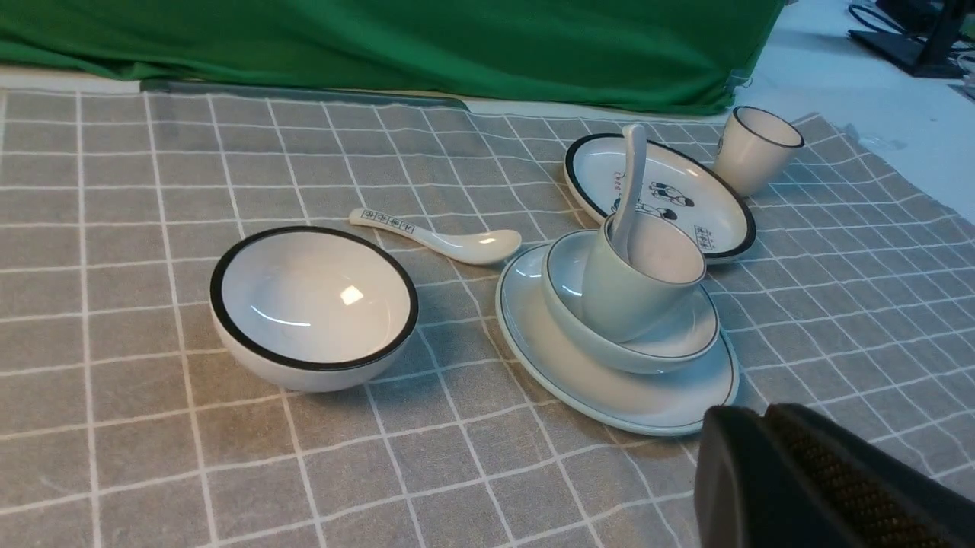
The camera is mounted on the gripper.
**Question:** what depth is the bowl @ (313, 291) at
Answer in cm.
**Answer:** 41.6

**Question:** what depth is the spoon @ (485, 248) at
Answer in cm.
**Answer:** 51.6

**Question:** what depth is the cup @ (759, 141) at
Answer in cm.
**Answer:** 67.3

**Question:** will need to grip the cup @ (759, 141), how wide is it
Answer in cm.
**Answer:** 7.2

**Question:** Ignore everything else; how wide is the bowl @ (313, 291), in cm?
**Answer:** 11.0

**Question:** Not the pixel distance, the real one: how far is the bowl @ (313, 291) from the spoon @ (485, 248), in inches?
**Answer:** 5.8

